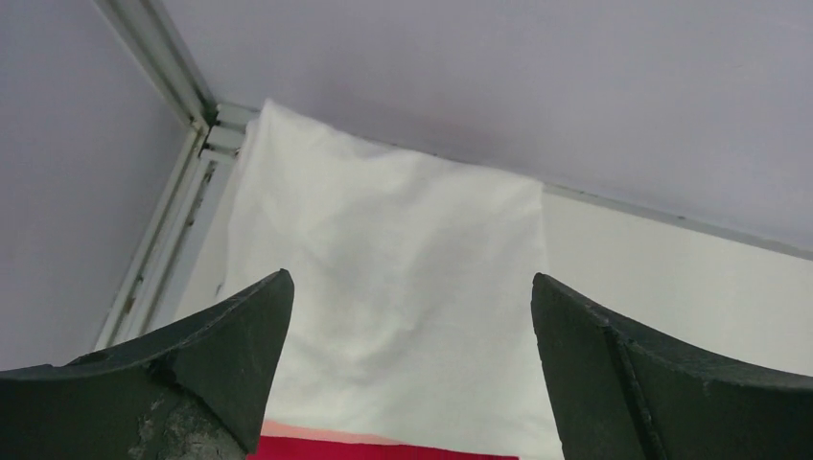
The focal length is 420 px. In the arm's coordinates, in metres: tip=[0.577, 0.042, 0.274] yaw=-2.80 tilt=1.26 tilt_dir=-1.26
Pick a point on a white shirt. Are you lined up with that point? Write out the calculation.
White shirt: pixel (393, 278)
Spot straight below the gripper: (386, 334)
Offset right in the picture: about 0.004 m
Offset up in the picture: about 0.040 m
Picture right, in the arm's axes = (cos(yaw), sin(yaw)) = (cos(-2.80), sin(-2.80)) = (-0.942, -0.335)
Picture up, in the arm's axes = (-sin(yaw), cos(yaw)) = (0.335, -0.942)
Move = offset right * picture right + offset up * picture up = 0.004 * (-0.942, -0.335) + 0.040 * (0.335, -0.942) = (0.010, -0.039) m
Target = tip + move = (0.577, 0.042) + (0.010, -0.039) = (0.587, 0.003) m
Length of the move = sqrt(0.010^2 + (-0.039)^2) = 0.040 m
Lined up (within 0.02 m)? 0.040 >= 0.02, so no
